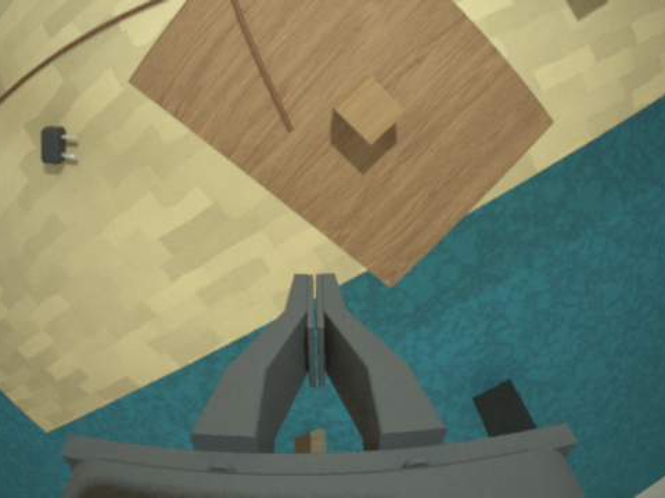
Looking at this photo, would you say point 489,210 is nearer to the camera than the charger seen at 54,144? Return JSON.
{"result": false}
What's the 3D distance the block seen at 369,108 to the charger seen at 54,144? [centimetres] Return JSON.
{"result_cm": 30.4}
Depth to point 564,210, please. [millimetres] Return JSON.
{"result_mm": 1329}
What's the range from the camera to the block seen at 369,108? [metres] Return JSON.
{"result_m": 0.318}
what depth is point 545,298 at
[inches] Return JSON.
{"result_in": 58.7}
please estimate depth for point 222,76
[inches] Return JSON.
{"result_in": 13.2}
